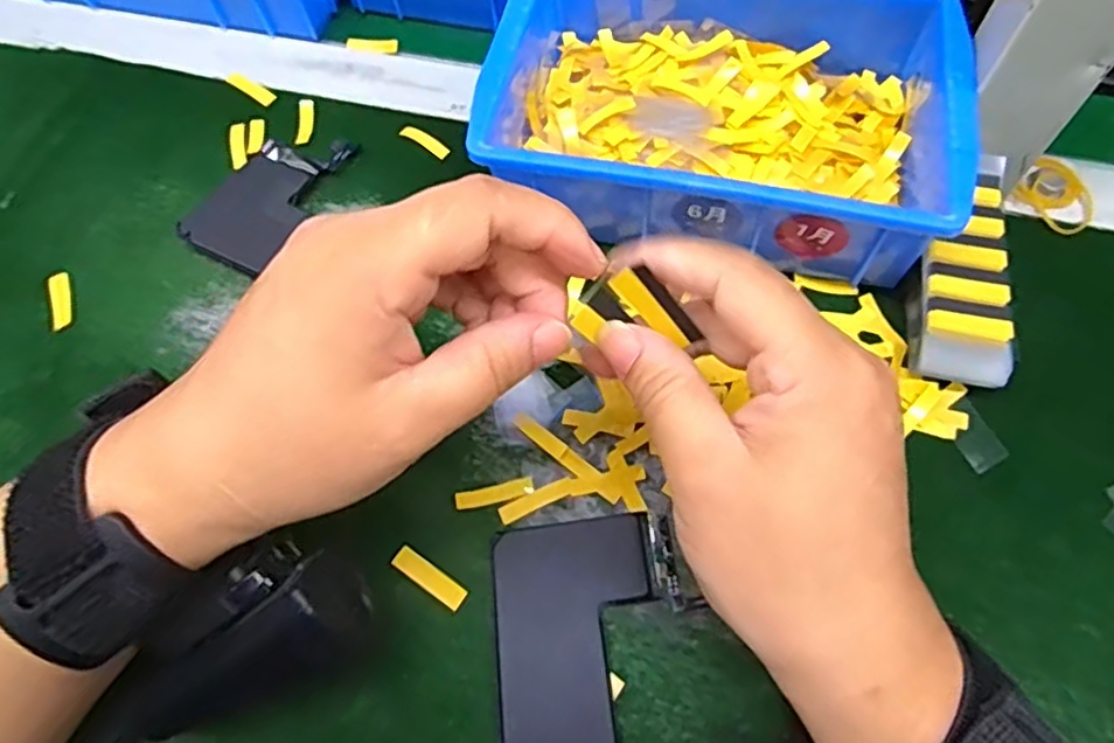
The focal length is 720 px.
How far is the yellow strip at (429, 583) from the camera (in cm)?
25.8
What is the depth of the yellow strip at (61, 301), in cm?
31.5
